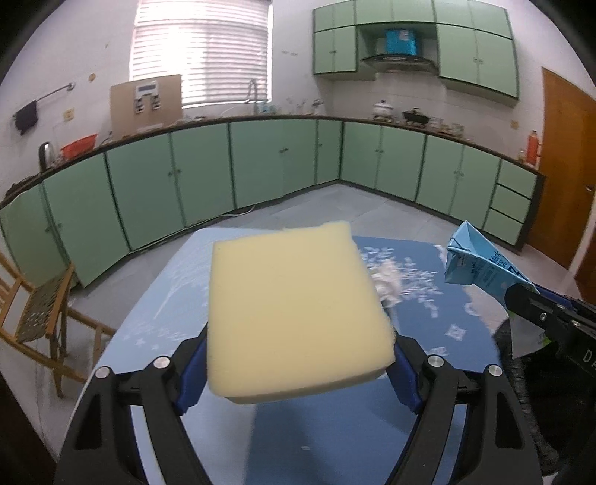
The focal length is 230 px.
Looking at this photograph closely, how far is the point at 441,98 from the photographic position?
1.645m

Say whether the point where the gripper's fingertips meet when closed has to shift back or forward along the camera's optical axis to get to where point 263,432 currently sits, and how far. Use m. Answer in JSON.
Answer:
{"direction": "forward", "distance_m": 0.038}

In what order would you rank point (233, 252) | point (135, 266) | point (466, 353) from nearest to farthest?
1. point (233, 252)
2. point (466, 353)
3. point (135, 266)

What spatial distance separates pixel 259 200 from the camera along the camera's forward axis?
6.035ft

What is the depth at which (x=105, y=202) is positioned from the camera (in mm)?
959

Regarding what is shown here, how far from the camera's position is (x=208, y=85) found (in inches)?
59.10

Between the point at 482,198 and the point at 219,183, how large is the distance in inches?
84.50

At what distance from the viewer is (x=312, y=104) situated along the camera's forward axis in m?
2.319

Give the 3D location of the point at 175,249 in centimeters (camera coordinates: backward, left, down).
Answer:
(-135.8, 81.4, -2.5)

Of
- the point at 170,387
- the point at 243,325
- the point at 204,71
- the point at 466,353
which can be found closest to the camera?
the point at 170,387

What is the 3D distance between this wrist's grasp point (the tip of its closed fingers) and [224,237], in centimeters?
38.6

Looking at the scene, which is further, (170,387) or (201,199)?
(201,199)

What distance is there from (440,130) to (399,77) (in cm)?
93.9

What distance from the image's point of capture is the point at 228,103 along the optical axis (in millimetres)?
1716

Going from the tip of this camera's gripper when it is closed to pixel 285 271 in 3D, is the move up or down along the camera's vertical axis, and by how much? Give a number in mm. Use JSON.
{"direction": "up", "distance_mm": 26}

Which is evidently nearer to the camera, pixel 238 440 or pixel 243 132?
pixel 238 440

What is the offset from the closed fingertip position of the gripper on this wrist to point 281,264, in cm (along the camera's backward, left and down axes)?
(1.7, 0.8, -2.9)

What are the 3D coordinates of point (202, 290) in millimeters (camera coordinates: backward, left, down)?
(-336, 151, 59)

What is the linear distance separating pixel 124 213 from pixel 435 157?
2425 mm

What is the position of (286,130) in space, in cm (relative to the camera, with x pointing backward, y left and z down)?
(-170.5, 9.9, -102.1)

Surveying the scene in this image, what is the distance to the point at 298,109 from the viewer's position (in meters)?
2.226

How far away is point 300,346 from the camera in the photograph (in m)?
0.085

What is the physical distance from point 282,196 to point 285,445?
77.07 inches

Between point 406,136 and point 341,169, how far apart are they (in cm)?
87.8

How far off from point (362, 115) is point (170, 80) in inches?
88.39

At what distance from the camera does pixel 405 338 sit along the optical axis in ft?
0.285

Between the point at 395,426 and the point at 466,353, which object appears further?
the point at 466,353
